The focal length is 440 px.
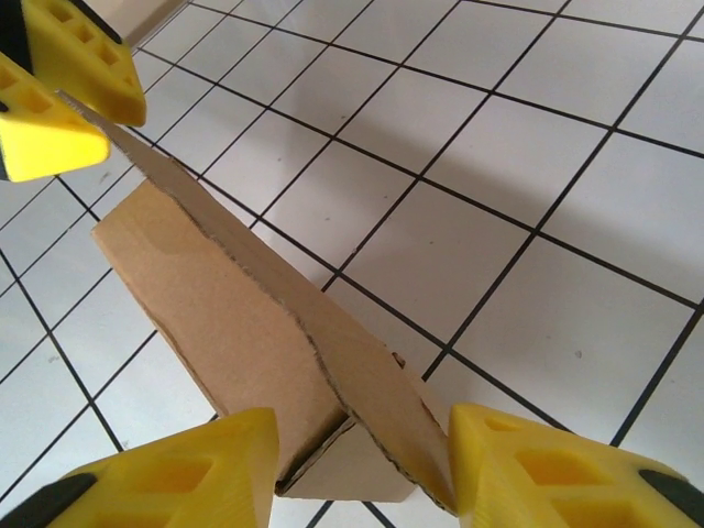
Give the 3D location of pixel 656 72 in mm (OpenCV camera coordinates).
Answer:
(227, -146, 321)

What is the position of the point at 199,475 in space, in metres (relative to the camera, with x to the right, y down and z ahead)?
(-0.025, 0.034, 0.071)

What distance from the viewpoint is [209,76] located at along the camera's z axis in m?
0.514

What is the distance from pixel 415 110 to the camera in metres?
0.380

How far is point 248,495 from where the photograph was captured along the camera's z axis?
2.72 inches

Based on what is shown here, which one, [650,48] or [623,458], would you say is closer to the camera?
[623,458]

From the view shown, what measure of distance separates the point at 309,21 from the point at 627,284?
438mm

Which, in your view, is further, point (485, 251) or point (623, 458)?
point (485, 251)

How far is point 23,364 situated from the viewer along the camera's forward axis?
38.8 centimetres

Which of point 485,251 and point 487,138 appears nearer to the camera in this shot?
point 485,251

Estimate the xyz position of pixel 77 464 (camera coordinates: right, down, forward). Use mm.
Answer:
(-206, 147, 323)

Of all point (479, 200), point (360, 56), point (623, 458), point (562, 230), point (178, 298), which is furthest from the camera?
point (360, 56)

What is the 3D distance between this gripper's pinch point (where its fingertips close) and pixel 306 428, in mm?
34

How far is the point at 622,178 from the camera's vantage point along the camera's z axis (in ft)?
0.950

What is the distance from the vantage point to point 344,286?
12.57 inches

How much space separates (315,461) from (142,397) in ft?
0.863

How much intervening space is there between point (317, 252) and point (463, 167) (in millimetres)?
131

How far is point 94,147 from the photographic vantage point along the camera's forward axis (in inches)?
7.16

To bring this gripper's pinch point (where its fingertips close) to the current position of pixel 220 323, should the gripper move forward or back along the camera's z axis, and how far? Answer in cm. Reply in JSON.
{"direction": "forward", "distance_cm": 5.5}

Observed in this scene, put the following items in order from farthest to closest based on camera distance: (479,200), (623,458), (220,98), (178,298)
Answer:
(220,98) → (479,200) → (178,298) → (623,458)

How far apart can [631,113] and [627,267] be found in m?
0.126

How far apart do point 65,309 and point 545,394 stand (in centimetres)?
41.1

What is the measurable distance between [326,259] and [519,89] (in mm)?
210

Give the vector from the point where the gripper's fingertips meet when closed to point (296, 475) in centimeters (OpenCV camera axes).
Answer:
(-1.7, 2.1, 2.3)

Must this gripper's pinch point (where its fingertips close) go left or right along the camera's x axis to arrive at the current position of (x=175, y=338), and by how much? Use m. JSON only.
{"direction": "left", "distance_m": 0.063}

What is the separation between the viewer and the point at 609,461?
6.5cm

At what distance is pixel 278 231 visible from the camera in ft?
1.201
